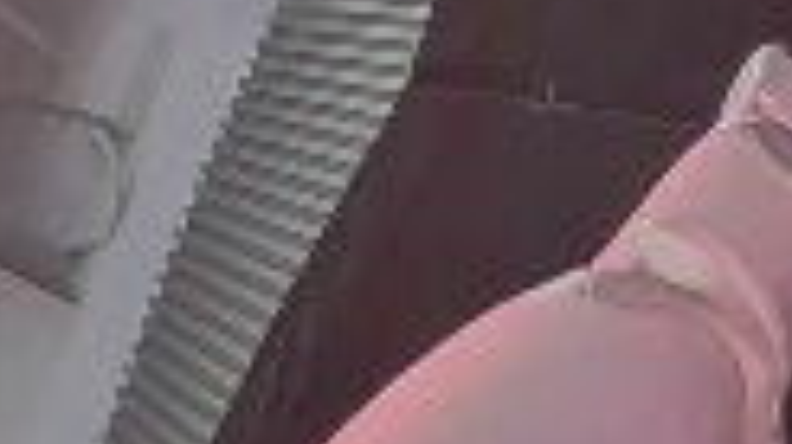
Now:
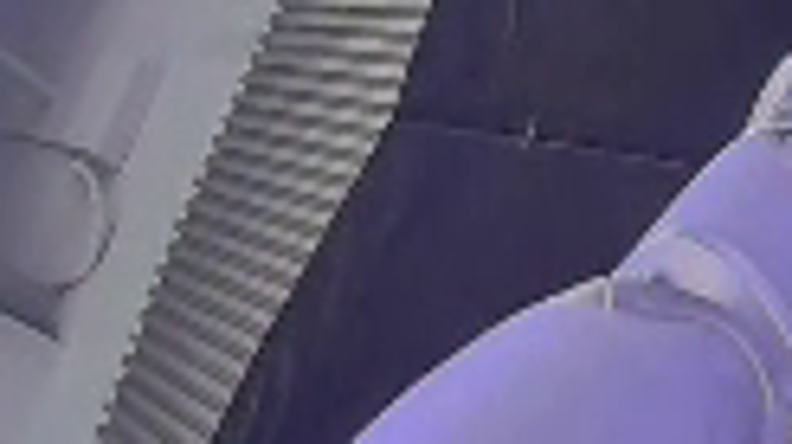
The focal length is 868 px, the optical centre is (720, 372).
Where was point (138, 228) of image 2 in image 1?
[156, 192]
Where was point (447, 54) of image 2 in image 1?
[464, 17]
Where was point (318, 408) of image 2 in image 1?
[338, 368]
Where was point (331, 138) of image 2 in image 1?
[343, 99]
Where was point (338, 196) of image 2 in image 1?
[355, 157]
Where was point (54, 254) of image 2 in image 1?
[71, 219]
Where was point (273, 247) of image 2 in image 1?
[290, 209]
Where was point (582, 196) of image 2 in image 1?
[598, 158]
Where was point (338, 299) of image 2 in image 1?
[357, 260]
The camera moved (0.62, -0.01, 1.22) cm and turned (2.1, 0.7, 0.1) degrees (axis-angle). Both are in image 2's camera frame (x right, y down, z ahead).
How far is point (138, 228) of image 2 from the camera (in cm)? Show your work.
Match in image 1: (156, 192)
Lens distortion: too large to triangulate
Depth by eye ≈ 135.4 cm
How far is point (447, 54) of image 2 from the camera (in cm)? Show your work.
Match in image 1: (464, 17)
Lens distortion: too large to triangulate
Depth by eye ≈ 110.9 cm
